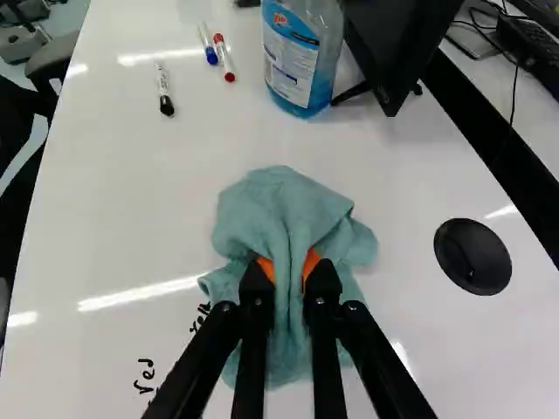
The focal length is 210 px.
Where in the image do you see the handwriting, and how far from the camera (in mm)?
(146, 374), 185 mm

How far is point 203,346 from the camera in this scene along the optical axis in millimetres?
101

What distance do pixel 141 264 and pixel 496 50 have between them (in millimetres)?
706

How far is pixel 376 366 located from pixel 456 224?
238 mm

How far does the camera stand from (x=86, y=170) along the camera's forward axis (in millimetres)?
271

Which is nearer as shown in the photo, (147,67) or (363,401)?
(363,401)

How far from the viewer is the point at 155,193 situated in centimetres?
25.9

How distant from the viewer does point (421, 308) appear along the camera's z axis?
215 millimetres

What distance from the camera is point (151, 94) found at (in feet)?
1.082

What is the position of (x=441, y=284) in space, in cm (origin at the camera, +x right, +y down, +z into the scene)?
(16.7, 7.2, 22.5)

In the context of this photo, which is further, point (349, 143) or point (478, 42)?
point (478, 42)

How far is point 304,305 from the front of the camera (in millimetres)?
128

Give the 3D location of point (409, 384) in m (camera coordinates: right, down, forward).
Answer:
(0.050, 0.068, 0.084)

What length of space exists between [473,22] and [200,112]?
0.603 meters

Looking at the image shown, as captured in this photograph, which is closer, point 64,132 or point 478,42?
point 64,132

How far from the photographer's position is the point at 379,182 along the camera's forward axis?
0.275 m

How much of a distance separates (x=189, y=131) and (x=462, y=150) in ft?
1.308

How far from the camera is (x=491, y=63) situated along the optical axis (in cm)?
38.1
